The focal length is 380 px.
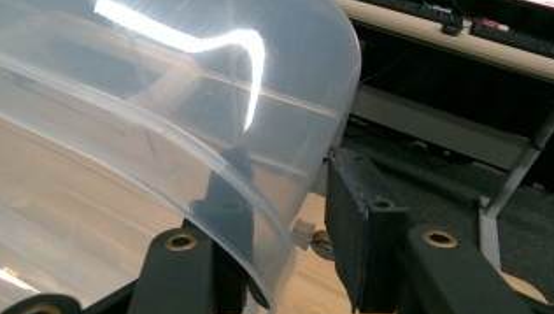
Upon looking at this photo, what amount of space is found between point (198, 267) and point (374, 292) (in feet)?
0.120

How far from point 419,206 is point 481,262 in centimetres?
177.4

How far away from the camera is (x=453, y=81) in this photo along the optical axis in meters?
1.822

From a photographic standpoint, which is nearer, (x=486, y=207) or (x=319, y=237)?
(x=319, y=237)

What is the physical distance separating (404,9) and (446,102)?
2.231 ft

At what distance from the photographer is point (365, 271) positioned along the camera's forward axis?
77 mm

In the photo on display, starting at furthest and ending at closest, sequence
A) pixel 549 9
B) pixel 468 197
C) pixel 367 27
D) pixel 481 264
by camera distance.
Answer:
pixel 468 197
pixel 549 9
pixel 367 27
pixel 481 264

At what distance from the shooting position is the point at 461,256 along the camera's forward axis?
66 millimetres

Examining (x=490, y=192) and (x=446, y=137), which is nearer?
(x=446, y=137)

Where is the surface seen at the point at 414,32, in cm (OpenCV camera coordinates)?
(41.2, -37.4, 115.8)

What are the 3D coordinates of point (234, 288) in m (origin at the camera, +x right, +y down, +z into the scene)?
(-0.009, 0.027, 0.079)

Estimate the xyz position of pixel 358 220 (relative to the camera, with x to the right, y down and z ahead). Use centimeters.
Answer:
(1.6, 1.3, 7.7)

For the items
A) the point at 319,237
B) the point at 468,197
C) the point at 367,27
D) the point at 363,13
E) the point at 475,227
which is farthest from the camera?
the point at 468,197

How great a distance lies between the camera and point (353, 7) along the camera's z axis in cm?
127.9

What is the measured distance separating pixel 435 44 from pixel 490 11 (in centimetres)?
59.1

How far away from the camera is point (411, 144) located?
2.176 m

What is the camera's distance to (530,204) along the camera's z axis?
190.9 cm

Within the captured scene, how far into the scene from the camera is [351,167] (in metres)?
0.094

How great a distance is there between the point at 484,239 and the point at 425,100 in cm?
70.0

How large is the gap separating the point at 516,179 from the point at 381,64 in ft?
2.504

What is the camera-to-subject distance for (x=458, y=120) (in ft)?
5.484

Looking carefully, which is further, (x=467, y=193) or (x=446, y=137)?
(x=467, y=193)

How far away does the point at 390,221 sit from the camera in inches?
2.94
